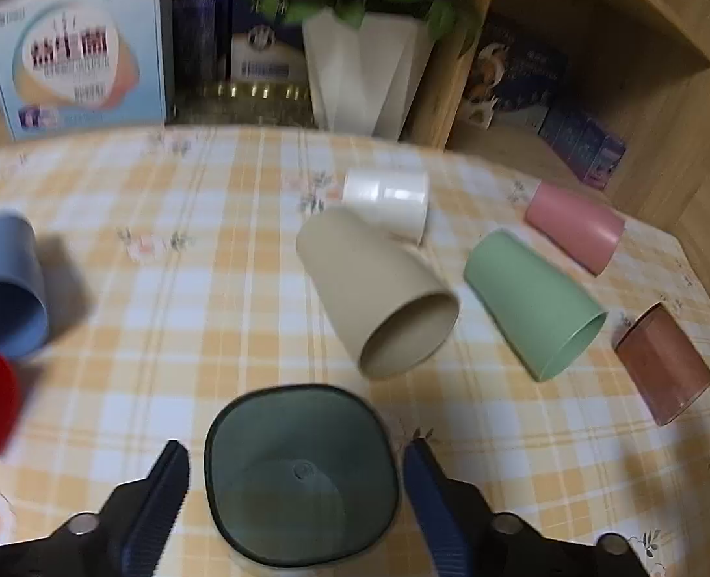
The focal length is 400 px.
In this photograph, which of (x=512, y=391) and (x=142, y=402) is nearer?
(x=142, y=402)

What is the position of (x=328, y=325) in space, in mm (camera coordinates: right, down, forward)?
(-18, 25, 267)

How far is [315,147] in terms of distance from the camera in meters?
0.43

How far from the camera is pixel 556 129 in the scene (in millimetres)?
714

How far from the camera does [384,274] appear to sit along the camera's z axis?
21.8 centimetres

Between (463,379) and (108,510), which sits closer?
(108,510)

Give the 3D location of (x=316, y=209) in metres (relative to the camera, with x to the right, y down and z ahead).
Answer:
(-0.033, -0.072, 0.355)

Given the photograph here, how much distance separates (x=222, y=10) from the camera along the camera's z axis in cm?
51.4

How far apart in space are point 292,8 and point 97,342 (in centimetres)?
36.5

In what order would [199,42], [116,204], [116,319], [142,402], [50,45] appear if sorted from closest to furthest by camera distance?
[142,402], [116,319], [116,204], [50,45], [199,42]

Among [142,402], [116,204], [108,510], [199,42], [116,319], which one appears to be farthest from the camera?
[199,42]

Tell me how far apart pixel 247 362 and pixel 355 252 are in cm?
9.3

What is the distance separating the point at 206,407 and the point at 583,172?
29.29 inches

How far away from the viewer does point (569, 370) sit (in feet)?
0.96

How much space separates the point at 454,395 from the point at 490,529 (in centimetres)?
18.4

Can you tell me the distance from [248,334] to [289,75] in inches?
22.55

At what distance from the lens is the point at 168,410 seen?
201 millimetres

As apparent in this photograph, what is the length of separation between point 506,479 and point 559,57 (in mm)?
799

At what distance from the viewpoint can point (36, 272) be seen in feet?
0.65

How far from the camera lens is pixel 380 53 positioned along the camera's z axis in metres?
0.40

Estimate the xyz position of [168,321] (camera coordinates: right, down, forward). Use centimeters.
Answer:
(-12.2, 1.9, 24.1)

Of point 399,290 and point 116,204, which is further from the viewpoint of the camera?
point 116,204

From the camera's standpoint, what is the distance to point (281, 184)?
371 mm
